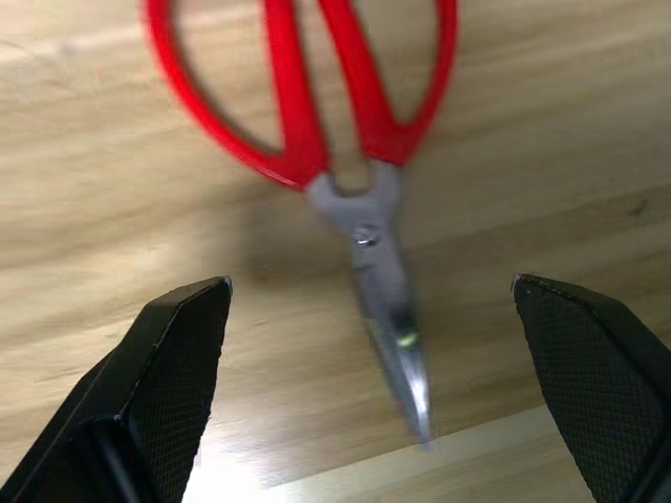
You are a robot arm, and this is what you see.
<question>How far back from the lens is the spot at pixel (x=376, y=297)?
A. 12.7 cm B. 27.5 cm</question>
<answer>A. 12.7 cm</answer>
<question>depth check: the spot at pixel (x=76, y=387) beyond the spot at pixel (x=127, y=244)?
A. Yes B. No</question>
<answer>B. No</answer>
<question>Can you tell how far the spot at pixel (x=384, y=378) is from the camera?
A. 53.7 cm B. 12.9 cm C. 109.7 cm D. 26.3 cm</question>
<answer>B. 12.9 cm</answer>
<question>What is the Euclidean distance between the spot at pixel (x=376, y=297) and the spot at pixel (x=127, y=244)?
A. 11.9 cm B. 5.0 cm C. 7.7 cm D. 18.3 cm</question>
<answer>C. 7.7 cm</answer>
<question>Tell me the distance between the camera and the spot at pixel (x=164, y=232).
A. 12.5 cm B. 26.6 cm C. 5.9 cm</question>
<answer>A. 12.5 cm</answer>
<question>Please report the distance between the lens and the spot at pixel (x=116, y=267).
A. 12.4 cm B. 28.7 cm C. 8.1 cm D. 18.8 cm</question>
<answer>A. 12.4 cm</answer>
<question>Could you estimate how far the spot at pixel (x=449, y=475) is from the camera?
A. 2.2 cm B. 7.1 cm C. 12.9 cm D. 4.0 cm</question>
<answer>C. 12.9 cm</answer>
